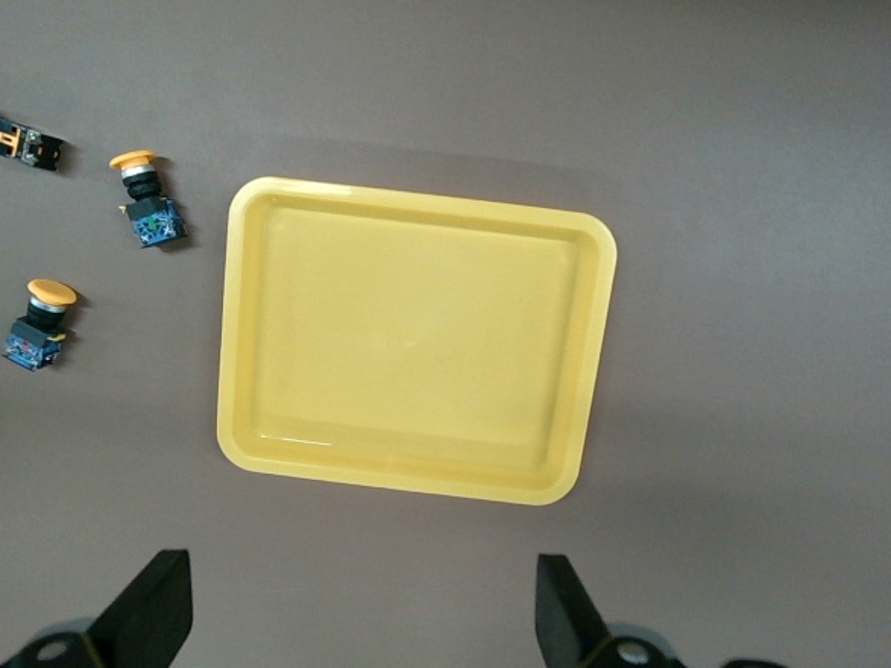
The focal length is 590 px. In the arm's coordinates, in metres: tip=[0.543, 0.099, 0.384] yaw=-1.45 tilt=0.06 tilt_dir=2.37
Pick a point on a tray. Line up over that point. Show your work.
Tray: at (410, 348)
Going straight down, the gripper lands at: (411, 355)
Error right in the picture ≈ -0.001 m
Error up in the picture ≈ 0.007 m
Picture right, in the arm's axes = (cos(yaw), sin(yaw)) = (cos(-1.45), sin(-1.45)) = (0.121, -0.993)
Picture up, in the arm's axes = (-sin(yaw), cos(yaw)) = (0.993, 0.121)
Move = error right * picture right + error up * picture up = -0.001 * (0.121, -0.993) + 0.007 * (0.993, 0.121) = (0.007, 0.002) m
Target = tip + move = (0.543, 0.099) + (0.007, 0.002) = (0.550, 0.101) m
Length of the move = sqrt(0.007^2 + 0.002^2) = 0.007 m
Lined up before moving (within 0.02 m)? 0.007 < 0.02, so yes
